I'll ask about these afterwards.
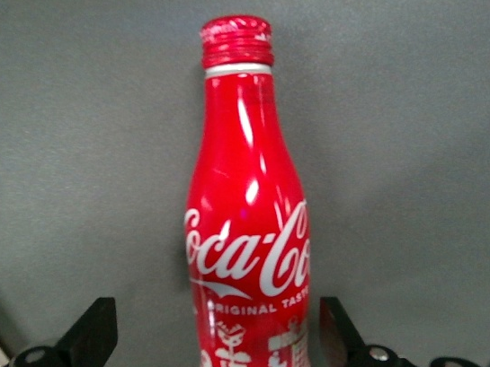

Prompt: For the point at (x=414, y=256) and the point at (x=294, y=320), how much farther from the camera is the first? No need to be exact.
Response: 31 millimeters

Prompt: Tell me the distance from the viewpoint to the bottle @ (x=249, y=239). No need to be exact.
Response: 128 millimeters

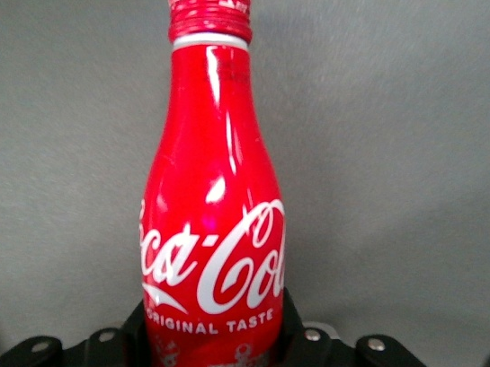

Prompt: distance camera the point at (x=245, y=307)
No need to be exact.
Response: 105 millimeters

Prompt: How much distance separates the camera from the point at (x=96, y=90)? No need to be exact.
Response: 163 millimeters

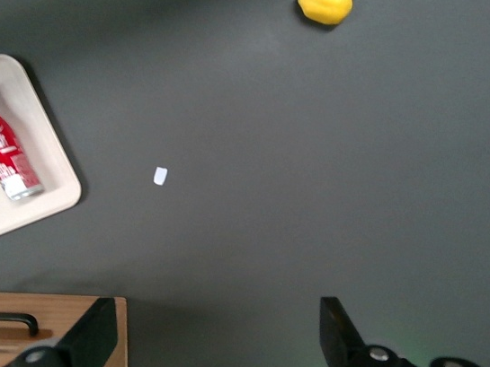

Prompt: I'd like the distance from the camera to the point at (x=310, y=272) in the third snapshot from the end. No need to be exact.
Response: 173 millimeters

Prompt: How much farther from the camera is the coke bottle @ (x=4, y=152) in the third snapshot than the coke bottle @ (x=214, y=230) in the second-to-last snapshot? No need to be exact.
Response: 439 millimeters

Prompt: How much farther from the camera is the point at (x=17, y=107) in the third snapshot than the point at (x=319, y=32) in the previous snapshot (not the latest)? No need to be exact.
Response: 408 millimeters

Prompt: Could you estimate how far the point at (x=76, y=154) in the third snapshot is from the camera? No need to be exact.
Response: 581 millimeters

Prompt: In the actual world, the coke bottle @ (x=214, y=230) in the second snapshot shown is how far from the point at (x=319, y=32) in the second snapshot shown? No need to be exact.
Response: 110 millimeters

